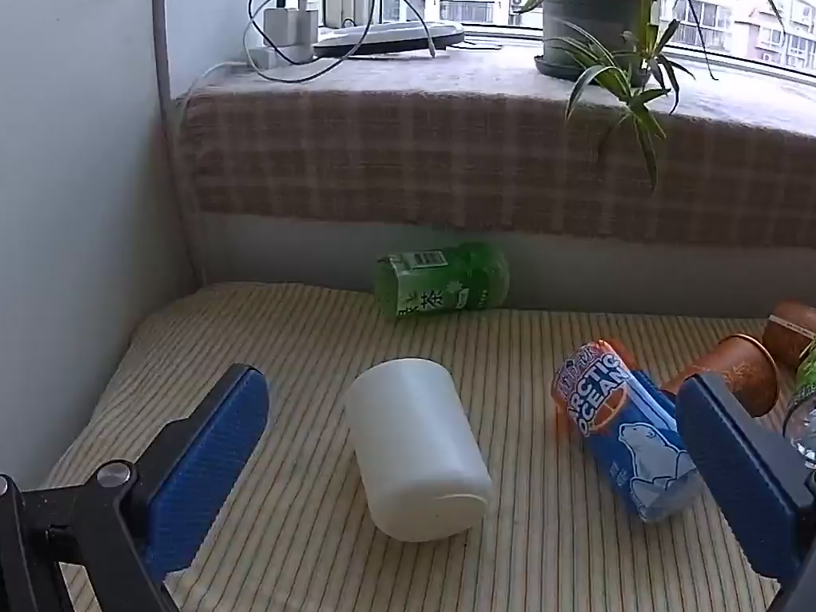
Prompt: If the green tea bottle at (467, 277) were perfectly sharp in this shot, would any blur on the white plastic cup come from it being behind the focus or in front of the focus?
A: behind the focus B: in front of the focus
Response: B

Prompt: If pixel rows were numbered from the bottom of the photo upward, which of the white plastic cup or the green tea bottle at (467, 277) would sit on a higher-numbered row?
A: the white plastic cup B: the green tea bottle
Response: B

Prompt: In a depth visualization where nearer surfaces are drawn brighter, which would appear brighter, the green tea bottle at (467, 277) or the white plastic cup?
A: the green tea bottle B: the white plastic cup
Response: B

